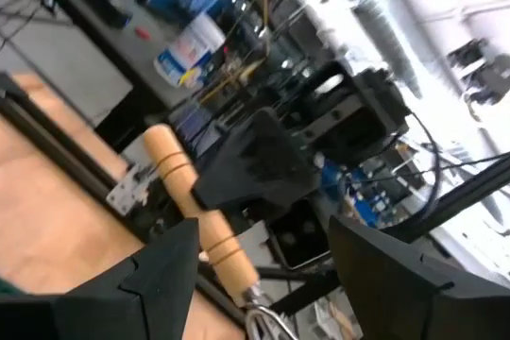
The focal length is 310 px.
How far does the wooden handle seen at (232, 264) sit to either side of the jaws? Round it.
1 cm left
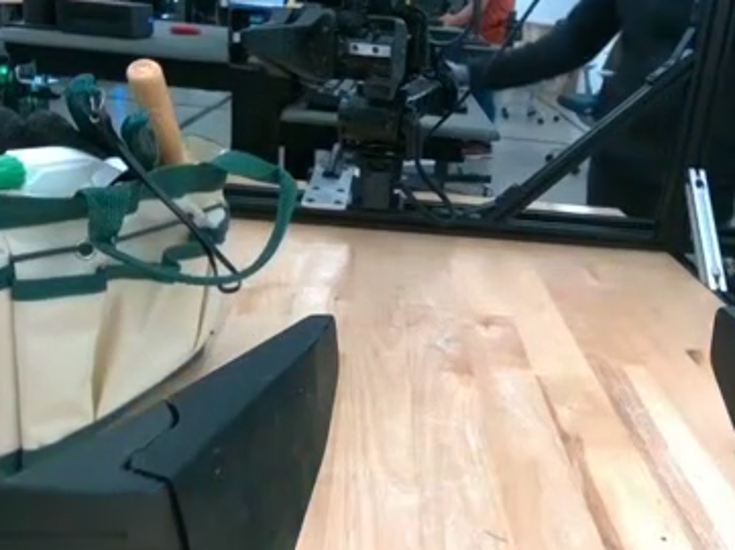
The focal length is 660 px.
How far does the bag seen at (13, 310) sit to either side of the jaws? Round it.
21 cm left
